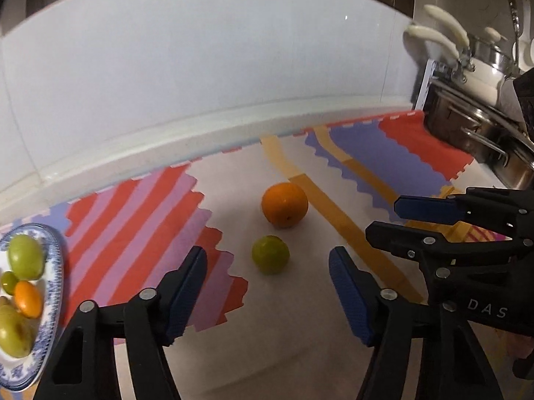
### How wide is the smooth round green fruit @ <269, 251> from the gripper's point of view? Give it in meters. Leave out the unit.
0.027

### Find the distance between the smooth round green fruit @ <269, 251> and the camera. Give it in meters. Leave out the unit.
0.164

